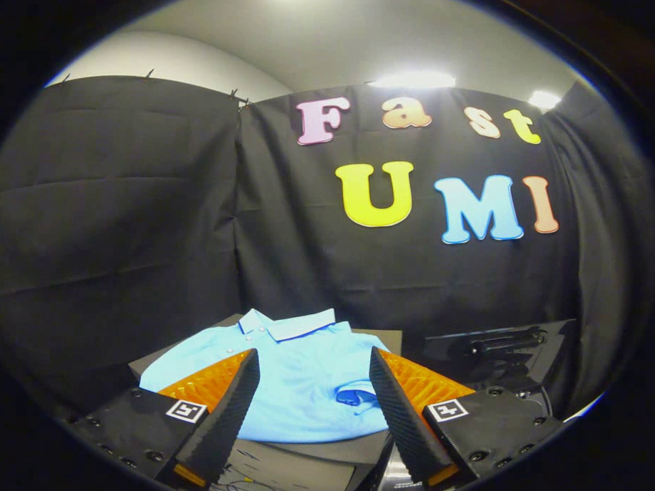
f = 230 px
is the light blue polo shirt @ [299, 372] behind pixel [389, 371] depth-wise
Return a boolean. True
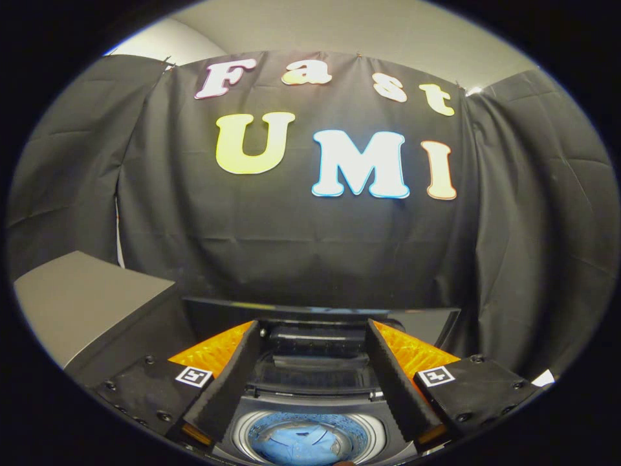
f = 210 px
is pixel [171, 335] behind pixel [387, 235] depth-wise
Return a boolean. False
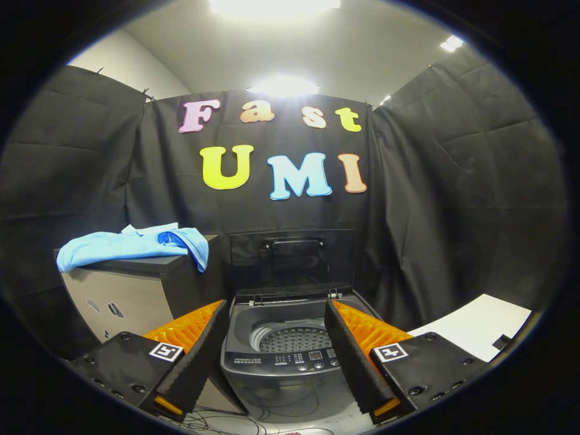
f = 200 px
is the light blue garment @ [132, 246] behind the stand @ [132, 296] depth-wise
Return a boolean. True
